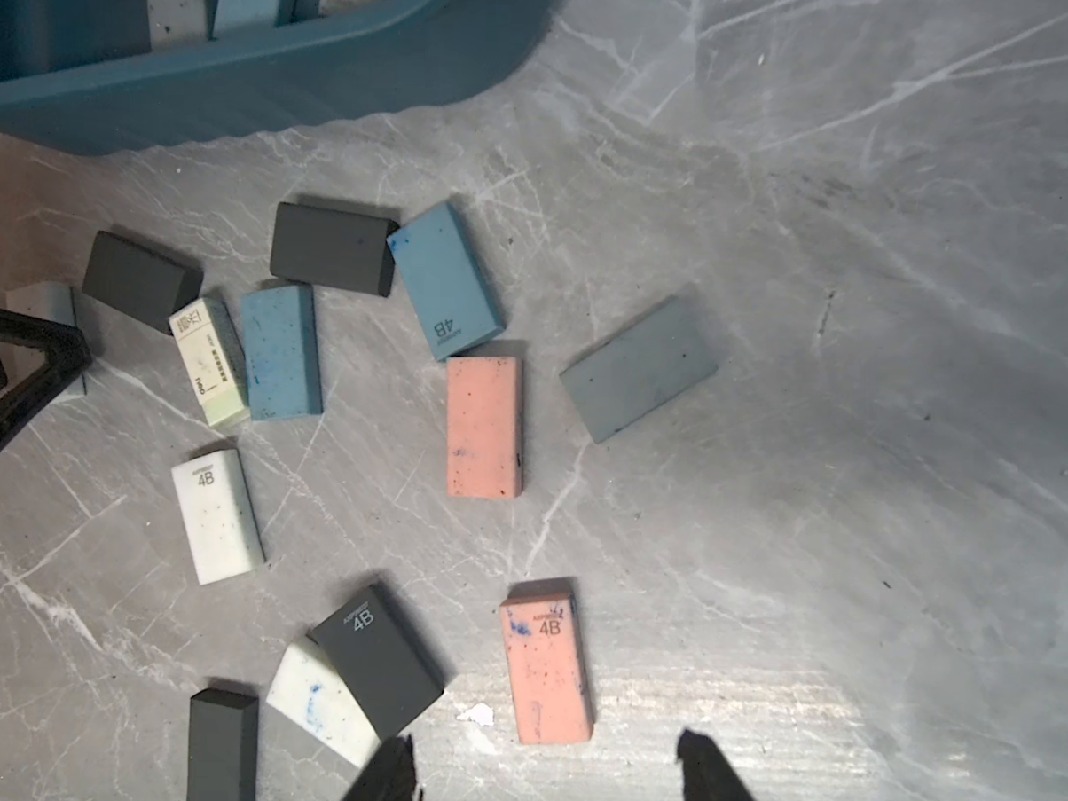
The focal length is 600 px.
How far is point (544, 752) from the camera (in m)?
0.209
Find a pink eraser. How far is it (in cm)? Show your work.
Position in the image: (481, 378)
Edge pixels: (448, 427), (519, 427)
Size in pixels = 519 - 448 = 71 px
True size ≈ 2.5 cm
Depth = focal length · true size / size in pixels = 600 · 2.5 / 71 = 21.1 cm
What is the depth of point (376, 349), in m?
0.219
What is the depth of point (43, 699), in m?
0.261
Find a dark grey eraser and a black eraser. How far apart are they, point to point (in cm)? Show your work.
Dark grey eraser: at (221, 710), depth ≈ 22.8 cm
Black eraser: at (132, 278), depth ≈ 23.1 cm
Difference across the image ≈ 15.9 cm
Depth difference = 23.1 - 22.8 = 0.3 cm
Straight-line distance = √(difference across the image² + depth difference²) = √(15.9² + 0.3²) = 15.9 cm
